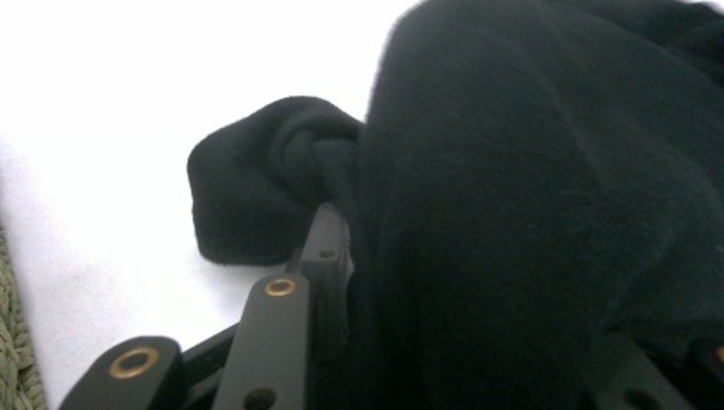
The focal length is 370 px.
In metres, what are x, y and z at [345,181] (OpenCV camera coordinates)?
(-0.004, -0.006, 0.097)

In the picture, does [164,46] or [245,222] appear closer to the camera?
[245,222]

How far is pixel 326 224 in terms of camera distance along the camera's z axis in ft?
0.302

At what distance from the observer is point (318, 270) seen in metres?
0.079

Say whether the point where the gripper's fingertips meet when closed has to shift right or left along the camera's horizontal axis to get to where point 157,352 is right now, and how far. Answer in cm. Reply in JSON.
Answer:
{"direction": "left", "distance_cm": 4.2}

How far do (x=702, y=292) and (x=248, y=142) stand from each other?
10.9cm

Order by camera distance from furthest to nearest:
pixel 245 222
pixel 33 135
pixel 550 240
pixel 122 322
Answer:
pixel 33 135, pixel 122 322, pixel 245 222, pixel 550 240

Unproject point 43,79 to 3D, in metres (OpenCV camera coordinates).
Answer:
(-0.144, -0.057, 0.166)

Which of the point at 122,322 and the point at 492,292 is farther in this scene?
the point at 122,322

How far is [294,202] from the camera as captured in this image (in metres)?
0.111

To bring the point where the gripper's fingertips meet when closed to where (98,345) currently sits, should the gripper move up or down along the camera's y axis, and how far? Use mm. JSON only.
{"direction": "down", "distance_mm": 41}

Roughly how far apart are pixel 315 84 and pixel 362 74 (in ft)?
0.091

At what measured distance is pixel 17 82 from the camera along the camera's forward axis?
16.3cm

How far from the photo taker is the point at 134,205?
0.150 meters

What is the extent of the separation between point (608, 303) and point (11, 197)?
19.5 centimetres

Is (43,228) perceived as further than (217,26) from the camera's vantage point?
No

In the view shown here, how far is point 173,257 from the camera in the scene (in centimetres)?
14.4

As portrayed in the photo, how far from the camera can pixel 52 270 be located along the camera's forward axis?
134mm

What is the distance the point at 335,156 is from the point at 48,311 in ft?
0.386

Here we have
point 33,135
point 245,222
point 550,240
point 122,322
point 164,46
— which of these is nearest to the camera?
point 550,240

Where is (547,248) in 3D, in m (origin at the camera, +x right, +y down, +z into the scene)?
(0.030, 0.007, 0.060)

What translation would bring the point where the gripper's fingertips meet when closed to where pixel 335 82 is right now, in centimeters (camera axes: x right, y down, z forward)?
(-2.4, -7.2, 8.2)

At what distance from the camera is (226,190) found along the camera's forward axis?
10.6 cm

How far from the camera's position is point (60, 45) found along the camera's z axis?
6.90 inches

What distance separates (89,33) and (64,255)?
11.4 centimetres

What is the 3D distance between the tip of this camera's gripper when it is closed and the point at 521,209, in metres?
0.054

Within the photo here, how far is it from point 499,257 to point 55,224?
0.162 m
